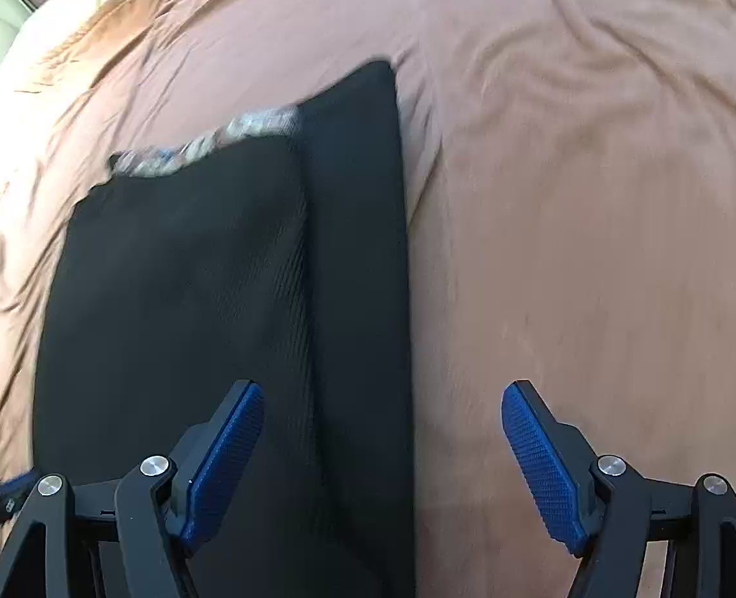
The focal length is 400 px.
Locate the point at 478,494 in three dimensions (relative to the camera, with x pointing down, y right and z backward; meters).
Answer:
(0.071, 0.039, -0.137)

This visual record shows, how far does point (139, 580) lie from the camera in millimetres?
46

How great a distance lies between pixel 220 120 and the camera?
29.8cm

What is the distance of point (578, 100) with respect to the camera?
0.189 meters

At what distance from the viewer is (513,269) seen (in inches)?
6.54

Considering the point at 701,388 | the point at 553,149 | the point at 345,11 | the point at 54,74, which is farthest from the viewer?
the point at 54,74

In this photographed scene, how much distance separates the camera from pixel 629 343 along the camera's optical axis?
139mm

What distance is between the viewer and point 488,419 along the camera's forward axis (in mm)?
146

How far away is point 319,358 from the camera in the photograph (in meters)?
0.169

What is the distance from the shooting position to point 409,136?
0.215 metres

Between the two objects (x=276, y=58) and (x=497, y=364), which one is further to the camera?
(x=276, y=58)

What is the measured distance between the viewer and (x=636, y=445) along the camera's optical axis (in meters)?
0.124

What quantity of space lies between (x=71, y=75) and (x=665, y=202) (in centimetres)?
101.1

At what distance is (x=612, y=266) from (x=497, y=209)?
58 mm

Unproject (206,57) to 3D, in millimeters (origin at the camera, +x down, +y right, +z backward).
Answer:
(-255, -174, -368)

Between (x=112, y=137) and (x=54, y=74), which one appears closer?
(x=112, y=137)

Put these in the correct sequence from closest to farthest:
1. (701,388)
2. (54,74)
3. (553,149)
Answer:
1. (701,388)
2. (553,149)
3. (54,74)

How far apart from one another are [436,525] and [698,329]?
130mm

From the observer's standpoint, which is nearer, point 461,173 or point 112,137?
point 461,173

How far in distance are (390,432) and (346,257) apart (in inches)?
3.06

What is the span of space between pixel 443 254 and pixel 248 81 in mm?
249

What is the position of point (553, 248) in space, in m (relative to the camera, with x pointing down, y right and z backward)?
(-0.021, 0.078, -0.163)

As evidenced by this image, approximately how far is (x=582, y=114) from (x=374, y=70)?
0.126m
